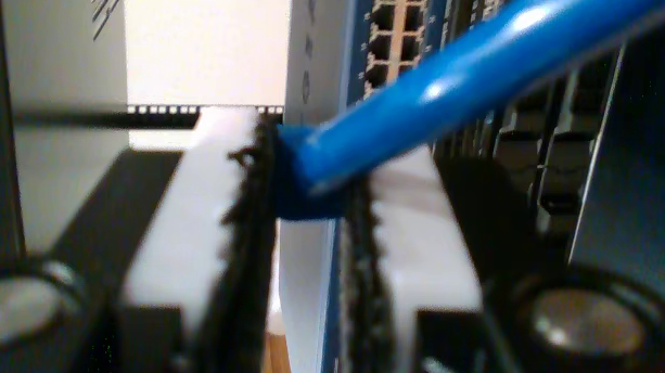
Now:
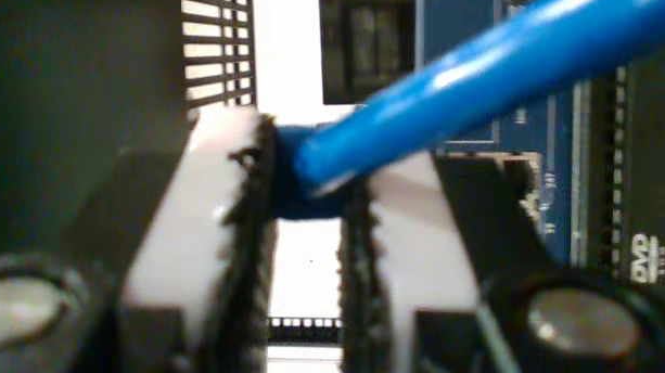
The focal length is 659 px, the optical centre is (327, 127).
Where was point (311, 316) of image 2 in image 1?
[146, 105]
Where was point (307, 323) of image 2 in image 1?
[143, 112]
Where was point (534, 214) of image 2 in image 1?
out of view
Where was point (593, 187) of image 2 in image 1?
out of view
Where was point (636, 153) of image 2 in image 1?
out of view
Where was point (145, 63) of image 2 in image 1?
out of view
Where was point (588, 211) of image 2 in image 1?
out of view
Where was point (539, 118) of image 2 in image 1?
out of view
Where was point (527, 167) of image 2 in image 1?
out of view
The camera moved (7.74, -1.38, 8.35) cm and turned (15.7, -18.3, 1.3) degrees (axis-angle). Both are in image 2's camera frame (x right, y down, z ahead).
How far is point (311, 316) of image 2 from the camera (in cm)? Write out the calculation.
In image 1: (146, 105)
Lens distortion: small
Without the rotation = (146, 105) rotated by (-15.7, 18.3, -1.3) degrees = (362, 290)
Parallax in x = 362 - 311 = 51 px
Pixels from centre = 362 - 327 = 35 px
Depth = (focal length × move right - pixels from centre × move ahead) / parallax = (659 × 7.74 - 35 × 8.35) / 51 = (5100.66 - 292.25) / 51 = 4808.41 / 51 = 94.3 cm
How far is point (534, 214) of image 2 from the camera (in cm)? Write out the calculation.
In image 1: out of view, so can't triangulate
Estimated depth ≈ 19.4 cm
